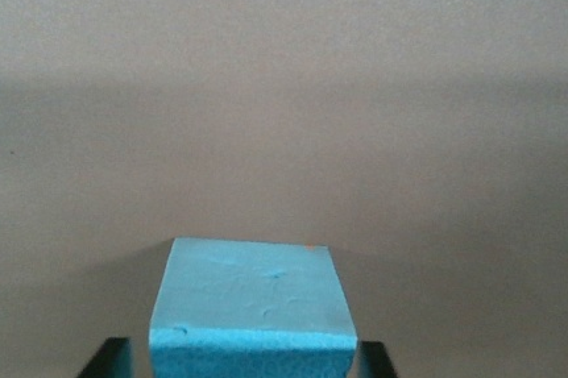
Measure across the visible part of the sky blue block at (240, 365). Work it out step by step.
Real span: about 5.4 cm
Edges: (154, 364), (349, 368)
Span in the image = sqrt((349 - 154)^2 + (368 - 364)^2) = 195 px
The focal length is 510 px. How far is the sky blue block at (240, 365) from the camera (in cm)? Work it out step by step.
Depth = focal length * real span / span in the image = 510 * 5.4 / 195 = 14.1 cm
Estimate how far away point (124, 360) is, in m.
0.149
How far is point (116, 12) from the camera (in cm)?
16.6
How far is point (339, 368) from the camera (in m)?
0.142
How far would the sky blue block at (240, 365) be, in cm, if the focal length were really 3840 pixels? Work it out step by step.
Depth = focal length * real span / span in the image = 3840 * 5.4 / 195 = 106.3 cm
